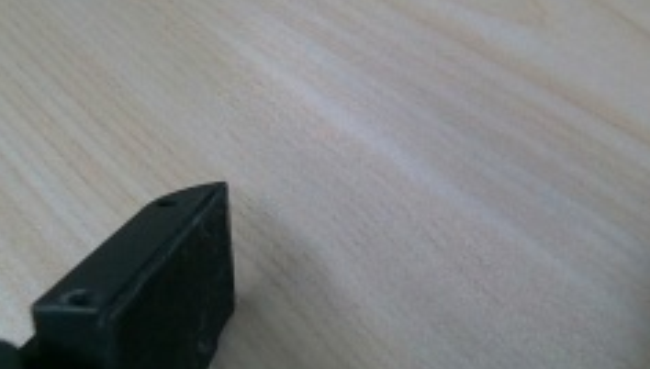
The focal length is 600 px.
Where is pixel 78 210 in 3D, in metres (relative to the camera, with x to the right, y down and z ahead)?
(-0.045, 0.005, 0.118)

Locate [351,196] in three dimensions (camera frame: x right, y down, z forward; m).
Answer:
(0.005, 0.002, 0.113)

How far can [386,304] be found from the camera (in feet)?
0.336

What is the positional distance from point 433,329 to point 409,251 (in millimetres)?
14

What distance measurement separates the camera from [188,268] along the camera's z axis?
77 mm

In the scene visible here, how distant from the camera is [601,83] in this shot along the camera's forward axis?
0.387 feet

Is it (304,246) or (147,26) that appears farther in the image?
(147,26)

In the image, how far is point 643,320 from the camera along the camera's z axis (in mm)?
95

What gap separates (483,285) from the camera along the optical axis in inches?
4.00

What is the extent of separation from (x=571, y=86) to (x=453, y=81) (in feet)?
0.081

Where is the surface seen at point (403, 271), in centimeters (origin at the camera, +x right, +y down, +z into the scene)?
(1.4, 1.5, 10.5)

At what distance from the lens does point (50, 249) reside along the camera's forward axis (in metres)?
0.115

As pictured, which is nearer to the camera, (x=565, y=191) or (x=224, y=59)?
(x=565, y=191)

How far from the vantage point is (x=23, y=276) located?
11.4 cm

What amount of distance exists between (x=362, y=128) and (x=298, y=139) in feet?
0.042

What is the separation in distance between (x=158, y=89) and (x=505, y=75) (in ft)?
0.238

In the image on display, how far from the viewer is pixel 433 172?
4.45 inches

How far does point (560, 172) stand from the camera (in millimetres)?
110

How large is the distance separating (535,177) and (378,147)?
3.1cm

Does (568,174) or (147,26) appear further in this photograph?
(147,26)

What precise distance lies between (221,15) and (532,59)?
0.229 ft
